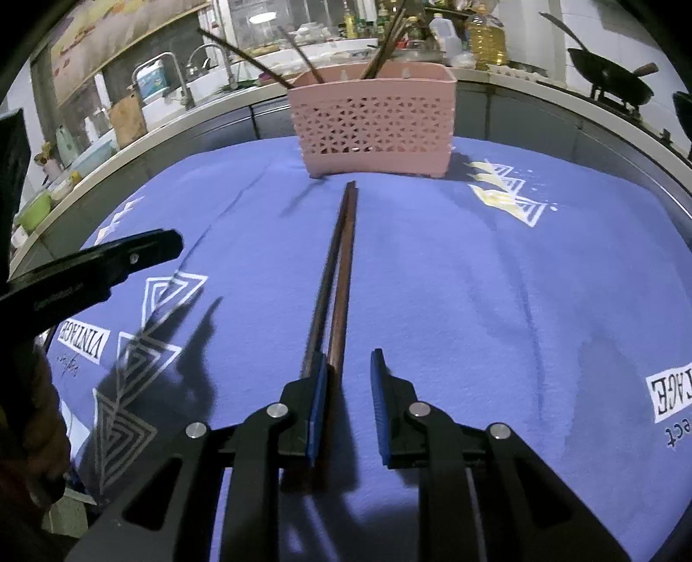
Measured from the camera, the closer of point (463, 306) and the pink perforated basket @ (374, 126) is point (463, 306).
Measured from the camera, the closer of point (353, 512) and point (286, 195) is point (353, 512).
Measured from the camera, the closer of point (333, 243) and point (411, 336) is point (411, 336).
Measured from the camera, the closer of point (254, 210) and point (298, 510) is point (298, 510).
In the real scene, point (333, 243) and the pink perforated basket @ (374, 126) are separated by 12.7 cm, point to point.
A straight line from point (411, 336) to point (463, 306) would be 3.7 cm long.
